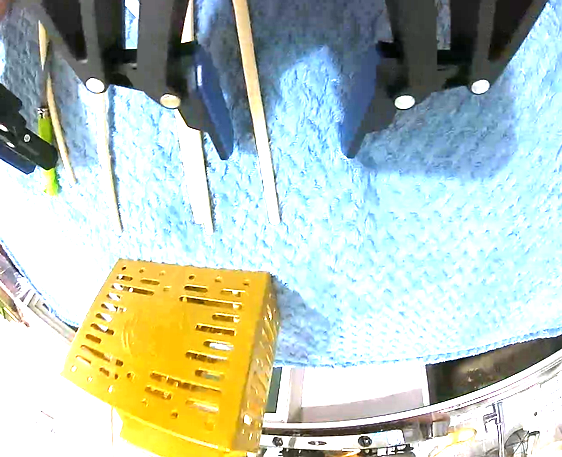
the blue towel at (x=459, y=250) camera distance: 15.6 cm
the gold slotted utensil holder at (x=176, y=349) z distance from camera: 15.1 cm
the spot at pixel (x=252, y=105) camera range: 11.4 cm
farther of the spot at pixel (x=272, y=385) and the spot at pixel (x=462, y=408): the spot at pixel (x=272, y=385)
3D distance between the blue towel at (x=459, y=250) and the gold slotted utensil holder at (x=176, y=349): 20.4 cm
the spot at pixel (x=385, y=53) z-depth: 5.8 cm
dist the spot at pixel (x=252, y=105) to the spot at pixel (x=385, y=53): 7.1 cm
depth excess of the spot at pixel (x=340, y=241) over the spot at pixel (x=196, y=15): 7.7 cm
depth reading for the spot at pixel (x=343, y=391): 90.3 cm
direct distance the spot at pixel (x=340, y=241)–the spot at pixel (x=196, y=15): 15.2 cm
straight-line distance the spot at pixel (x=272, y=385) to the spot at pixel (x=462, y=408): 83.1 cm
